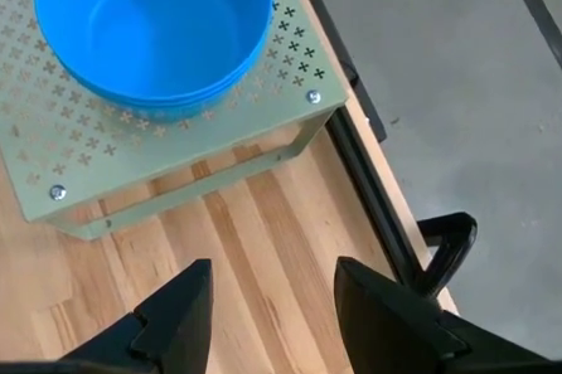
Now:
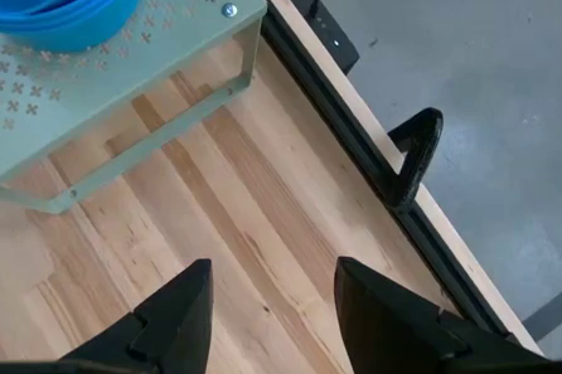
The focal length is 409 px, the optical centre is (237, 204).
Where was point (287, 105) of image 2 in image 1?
[330, 181]
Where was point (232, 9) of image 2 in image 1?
[316, 96]
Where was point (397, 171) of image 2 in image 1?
[424, 267]
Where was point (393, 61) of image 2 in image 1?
[410, 141]
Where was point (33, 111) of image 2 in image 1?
[111, 152]
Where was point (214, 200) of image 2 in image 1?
[243, 258]
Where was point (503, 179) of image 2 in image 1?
[496, 275]
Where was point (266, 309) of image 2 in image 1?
out of view
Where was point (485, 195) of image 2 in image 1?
[476, 288]
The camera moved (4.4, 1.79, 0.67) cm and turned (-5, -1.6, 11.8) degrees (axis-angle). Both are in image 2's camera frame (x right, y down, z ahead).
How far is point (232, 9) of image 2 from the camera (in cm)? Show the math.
Same point in image 1: (316, 96)
Lens distortion: small
Without the rotation = (316, 96) rotated by (5, 1.6, -11.8) degrees = (302, 41)
Disparity in x = 302 - 232 = 70 px
Pixels from centre = 302 - 237 = 65 px
Depth = (focal length * move right - pixels from centre * move ahead) / disparity = (409 * 4.4 - 65 * 0.67) / 70 = (1799.6 - 43.55) / 70 = 1756.05 / 70 = 25.1 cm
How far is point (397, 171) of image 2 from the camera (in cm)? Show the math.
Same point in image 1: (424, 267)
Lens distortion: small
Without the rotation = (424, 267) rotated by (5, 1.6, -11.8) degrees = (442, 191)
Disparity in x = 442 - 397 = 45 px
Pixels from centre = 442 - 237 = 205 px
Depth = (focal length * move right - pixels from centre * move ahead) / disparity = (409 * 4.4 - 205 * 0.67) / 45 = (1799.6 - 137.35) / 45 = 1662.25 / 45 = 36.9 cm
